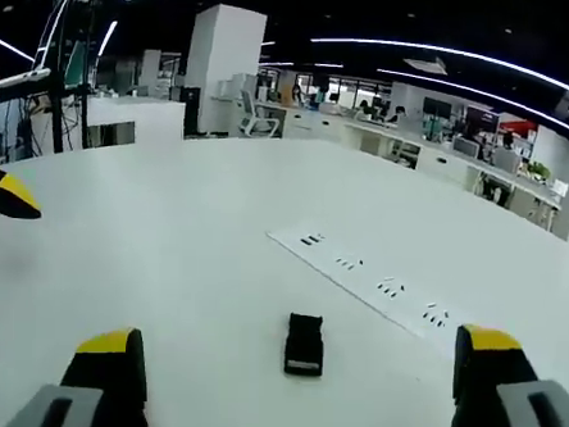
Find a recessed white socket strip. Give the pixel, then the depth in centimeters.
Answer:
(383,290), 18.8 centimeters

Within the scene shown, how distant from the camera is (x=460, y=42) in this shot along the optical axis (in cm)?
288.9

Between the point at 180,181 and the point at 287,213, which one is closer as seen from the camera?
the point at 287,213

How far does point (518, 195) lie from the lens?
9.499 ft

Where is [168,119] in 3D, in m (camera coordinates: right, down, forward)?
(-0.871, -0.695, 1.795)

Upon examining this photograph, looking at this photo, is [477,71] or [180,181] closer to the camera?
[180,181]

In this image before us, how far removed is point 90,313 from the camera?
12.1cm

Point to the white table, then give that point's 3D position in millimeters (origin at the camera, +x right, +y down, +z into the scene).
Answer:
(186, 257), at (-75, 33, 193)

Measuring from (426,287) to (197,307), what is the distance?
176mm

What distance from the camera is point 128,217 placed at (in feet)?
0.76

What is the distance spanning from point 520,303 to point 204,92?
190.63 inches

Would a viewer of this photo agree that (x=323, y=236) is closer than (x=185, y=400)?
No

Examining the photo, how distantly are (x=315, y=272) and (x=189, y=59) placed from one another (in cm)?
560.7

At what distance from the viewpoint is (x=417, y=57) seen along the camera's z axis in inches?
162.65

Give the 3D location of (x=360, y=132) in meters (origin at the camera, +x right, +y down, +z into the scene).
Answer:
(0.802, -0.862, 2.693)

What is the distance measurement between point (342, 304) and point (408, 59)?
210.05 inches

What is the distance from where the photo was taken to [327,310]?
16.3 centimetres

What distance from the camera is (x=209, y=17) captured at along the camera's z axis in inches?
150.98

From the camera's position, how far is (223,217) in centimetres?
26.2
